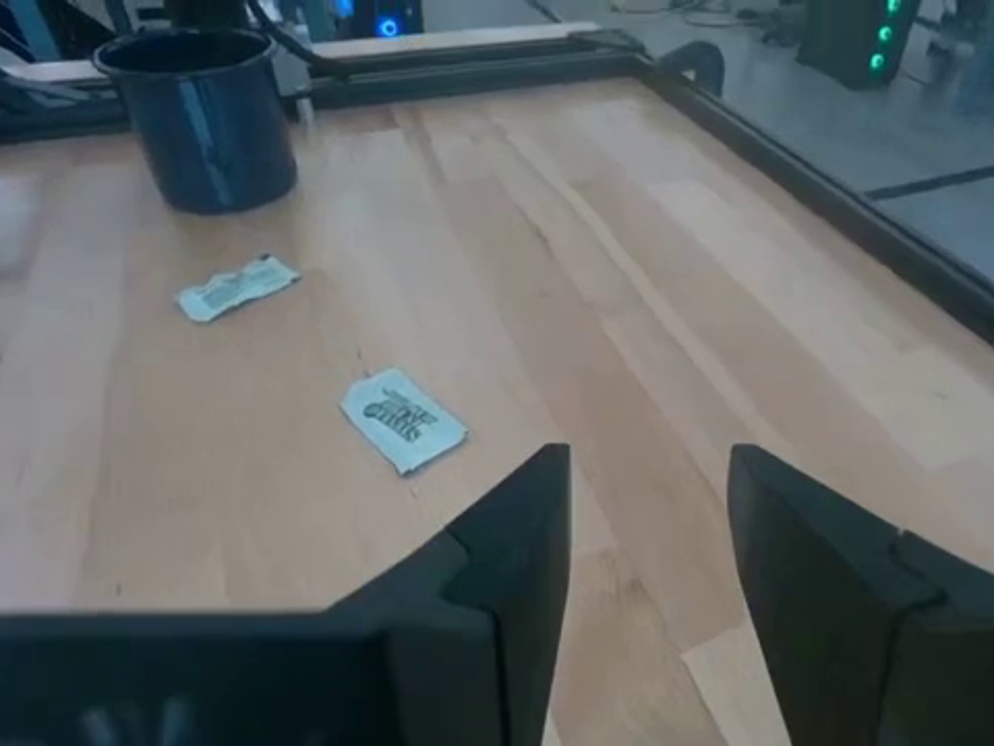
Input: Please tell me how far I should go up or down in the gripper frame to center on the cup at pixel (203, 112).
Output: About 0.061m up.
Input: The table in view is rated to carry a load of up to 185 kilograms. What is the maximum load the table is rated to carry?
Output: 185 kilograms
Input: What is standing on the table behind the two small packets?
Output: A dark blue mug is standing on the table behind the packets.
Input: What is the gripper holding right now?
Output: Nothing
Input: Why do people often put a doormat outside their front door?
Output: It lets people wipe dirt off their shoes before they come inside.
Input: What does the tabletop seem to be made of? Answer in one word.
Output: Wood
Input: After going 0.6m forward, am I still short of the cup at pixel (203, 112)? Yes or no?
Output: No
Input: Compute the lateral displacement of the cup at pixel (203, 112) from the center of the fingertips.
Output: Roughly 0.244m to the left for the cup at pixel (203, 112).
